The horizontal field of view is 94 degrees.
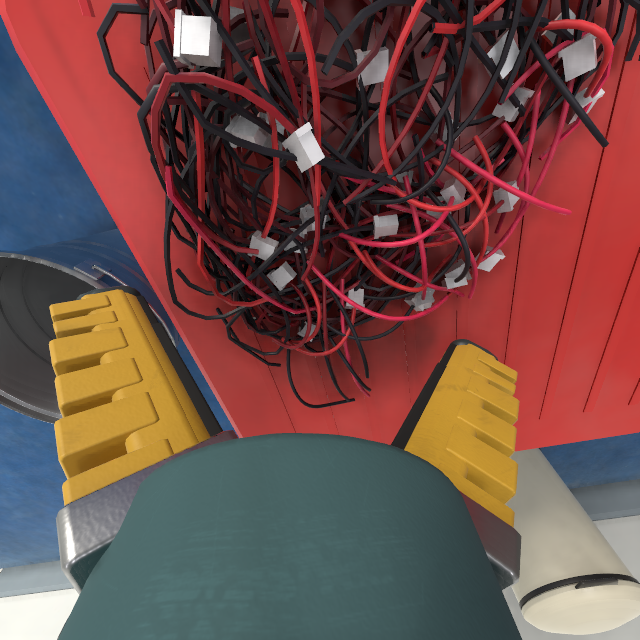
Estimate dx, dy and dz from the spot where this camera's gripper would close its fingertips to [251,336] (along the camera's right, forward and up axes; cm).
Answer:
(-2.6, 2.4, 0.3)

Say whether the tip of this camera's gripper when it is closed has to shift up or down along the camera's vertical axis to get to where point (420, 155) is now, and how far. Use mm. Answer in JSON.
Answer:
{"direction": "up", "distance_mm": 59}

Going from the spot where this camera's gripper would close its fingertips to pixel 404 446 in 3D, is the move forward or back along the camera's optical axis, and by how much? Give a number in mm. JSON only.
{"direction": "back", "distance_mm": 47}

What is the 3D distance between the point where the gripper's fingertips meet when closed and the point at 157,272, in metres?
0.069

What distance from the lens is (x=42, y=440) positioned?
33.61 inches

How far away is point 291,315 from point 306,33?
0.089m

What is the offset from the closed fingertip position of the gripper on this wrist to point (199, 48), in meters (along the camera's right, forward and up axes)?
(-0.017, -0.059, 0.065)

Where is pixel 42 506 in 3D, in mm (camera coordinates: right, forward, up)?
(-971, 1034, -653)

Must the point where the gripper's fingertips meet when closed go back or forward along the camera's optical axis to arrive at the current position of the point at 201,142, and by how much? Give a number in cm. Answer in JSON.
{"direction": "back", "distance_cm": 5.0}

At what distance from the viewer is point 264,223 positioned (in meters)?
0.114

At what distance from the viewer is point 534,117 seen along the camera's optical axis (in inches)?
3.51

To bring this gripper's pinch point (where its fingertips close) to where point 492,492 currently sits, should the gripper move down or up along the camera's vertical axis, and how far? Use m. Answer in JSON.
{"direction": "down", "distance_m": 0.028}

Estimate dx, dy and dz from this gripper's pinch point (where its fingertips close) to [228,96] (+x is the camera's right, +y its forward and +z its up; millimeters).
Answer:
(-15, -48, 63)

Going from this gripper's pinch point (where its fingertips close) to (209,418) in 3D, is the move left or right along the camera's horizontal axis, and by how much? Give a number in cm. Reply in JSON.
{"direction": "left", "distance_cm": 1.8}

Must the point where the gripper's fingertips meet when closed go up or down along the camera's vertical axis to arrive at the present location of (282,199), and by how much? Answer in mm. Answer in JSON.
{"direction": "up", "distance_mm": 56}

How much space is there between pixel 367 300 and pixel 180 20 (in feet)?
0.325

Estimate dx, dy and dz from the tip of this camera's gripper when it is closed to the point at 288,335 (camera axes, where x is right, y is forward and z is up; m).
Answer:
(-0.007, 0.011, 0.004)

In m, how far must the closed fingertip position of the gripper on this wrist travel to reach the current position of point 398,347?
0.055

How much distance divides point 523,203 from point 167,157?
11.4 centimetres

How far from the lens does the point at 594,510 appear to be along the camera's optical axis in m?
0.990
